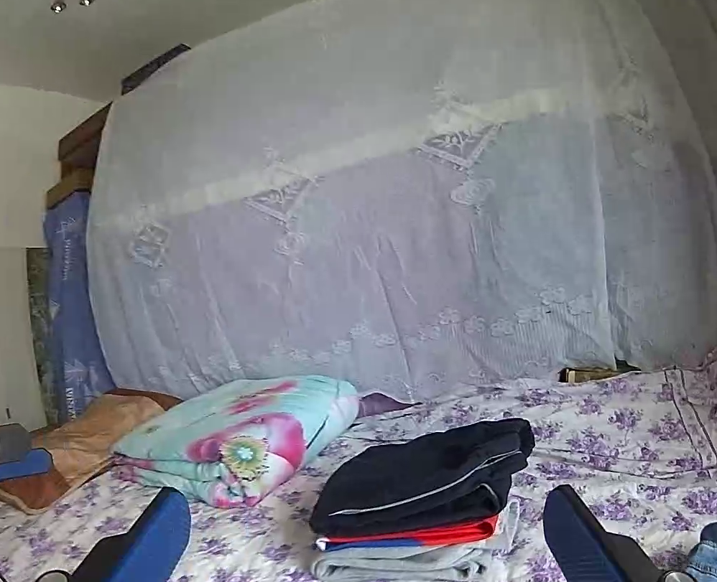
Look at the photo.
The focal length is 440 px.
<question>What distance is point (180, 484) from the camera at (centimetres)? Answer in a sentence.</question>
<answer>Relative to the camera, point (180, 484) sits at a depth of 73.7 centimetres.</answer>
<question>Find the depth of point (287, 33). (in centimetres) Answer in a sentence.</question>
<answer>Measured from the camera, point (287, 33) is 107.6 centimetres away.</answer>
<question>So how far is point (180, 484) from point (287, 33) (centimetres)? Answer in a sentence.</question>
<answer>The straight-line distance between point (180, 484) and point (287, 33) is 114.3 centimetres.</answer>
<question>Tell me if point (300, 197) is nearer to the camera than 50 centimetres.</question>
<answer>No</answer>
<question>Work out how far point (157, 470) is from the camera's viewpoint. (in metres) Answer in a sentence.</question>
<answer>Point (157, 470) sits 0.778 metres from the camera.</answer>
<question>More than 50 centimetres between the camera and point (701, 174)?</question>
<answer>Yes</answer>
